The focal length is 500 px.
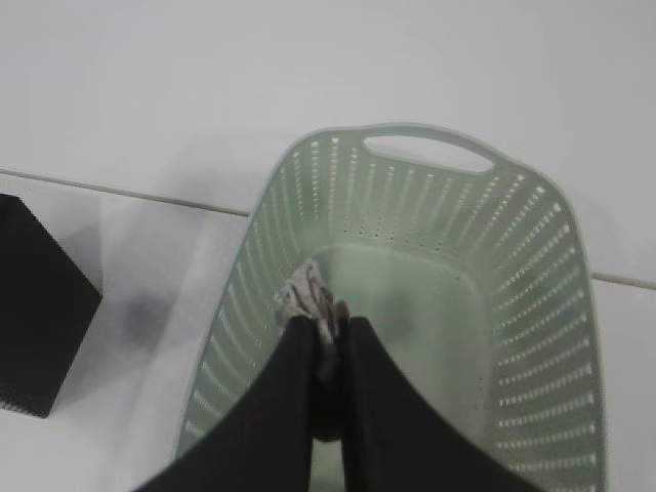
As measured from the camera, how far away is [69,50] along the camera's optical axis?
41.4 cm

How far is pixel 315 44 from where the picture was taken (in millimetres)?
429

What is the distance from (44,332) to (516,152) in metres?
0.326

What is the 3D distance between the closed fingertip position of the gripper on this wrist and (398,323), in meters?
0.190

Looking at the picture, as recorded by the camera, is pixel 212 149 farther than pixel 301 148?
Yes

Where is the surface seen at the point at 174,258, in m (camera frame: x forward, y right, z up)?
(0.319, -0.098, -0.021)

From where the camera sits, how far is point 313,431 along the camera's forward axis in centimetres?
10.4

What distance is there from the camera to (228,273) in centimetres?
21.7

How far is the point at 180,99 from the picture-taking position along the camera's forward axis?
1.279 ft

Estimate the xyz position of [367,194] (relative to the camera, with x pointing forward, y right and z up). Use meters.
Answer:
(0.297, 0.022, 0.019)

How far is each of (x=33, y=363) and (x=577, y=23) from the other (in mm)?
495

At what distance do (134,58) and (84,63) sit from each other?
3.9 cm

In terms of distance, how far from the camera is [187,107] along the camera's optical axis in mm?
386

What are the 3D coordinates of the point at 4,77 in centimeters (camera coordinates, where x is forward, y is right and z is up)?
(39.5, -25.4, 11.6)

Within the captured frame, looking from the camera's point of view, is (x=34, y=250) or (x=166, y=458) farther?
(x=166, y=458)

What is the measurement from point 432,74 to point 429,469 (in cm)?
39.3

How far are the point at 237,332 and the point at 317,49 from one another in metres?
0.276

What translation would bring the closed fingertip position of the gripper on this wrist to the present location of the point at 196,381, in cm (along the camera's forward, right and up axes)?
(7.7, -5.1, -3.5)

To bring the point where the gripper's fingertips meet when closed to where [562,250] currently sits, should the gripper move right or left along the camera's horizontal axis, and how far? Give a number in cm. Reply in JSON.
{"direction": "right", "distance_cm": 11.4}

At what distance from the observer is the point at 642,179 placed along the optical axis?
0.369 m

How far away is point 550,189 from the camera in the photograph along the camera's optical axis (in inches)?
9.93

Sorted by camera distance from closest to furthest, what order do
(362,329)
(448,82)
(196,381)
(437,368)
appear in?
(362,329) < (196,381) < (437,368) < (448,82)

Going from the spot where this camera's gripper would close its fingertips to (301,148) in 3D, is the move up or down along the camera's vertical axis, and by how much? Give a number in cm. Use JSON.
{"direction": "up", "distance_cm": 6.6}

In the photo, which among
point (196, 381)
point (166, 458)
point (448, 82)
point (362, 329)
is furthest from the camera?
point (448, 82)

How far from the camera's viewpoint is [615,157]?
0.379m

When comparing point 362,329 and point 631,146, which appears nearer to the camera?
point 362,329

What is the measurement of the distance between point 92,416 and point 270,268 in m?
0.122
